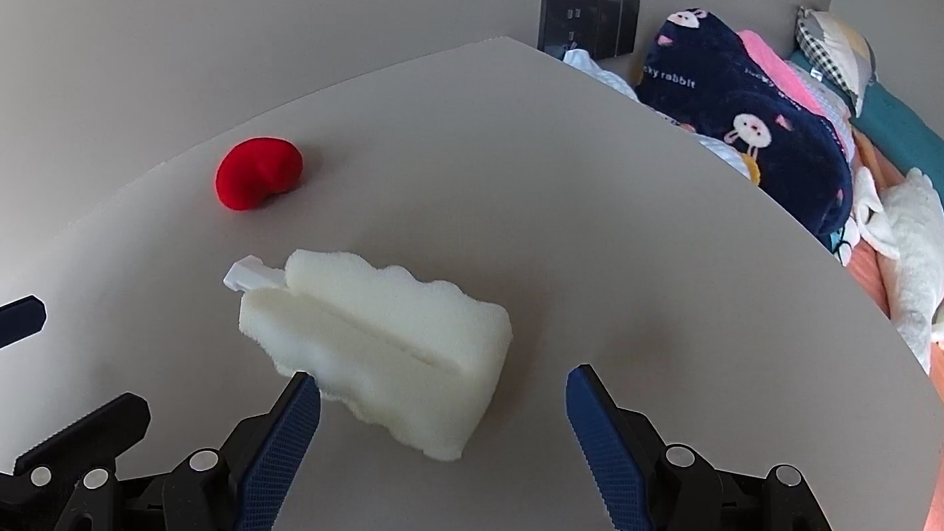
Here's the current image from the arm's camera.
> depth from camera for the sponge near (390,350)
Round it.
12 cm
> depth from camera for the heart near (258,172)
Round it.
19 cm
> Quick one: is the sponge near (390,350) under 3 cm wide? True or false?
false
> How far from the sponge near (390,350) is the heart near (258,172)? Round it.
13 cm
